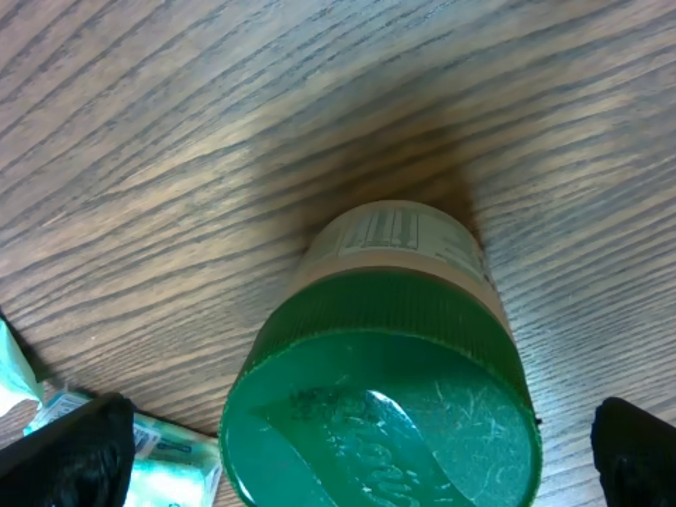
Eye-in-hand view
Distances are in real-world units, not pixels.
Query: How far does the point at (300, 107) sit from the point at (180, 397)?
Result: 13.6 cm
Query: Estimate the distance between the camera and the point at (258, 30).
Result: 14.3 cm
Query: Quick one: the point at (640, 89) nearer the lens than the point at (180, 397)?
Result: yes
